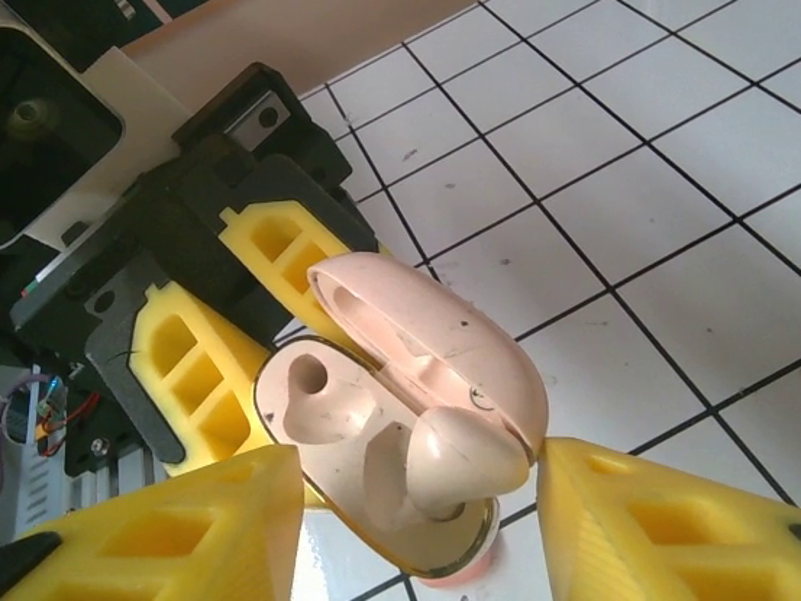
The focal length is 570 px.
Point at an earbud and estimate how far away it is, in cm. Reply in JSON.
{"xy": [471, 456], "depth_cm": 8.8}
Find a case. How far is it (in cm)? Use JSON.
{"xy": [330, 435], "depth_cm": 10.8}
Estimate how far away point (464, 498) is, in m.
0.09
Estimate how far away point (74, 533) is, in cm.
6.4
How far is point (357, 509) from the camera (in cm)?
10.3
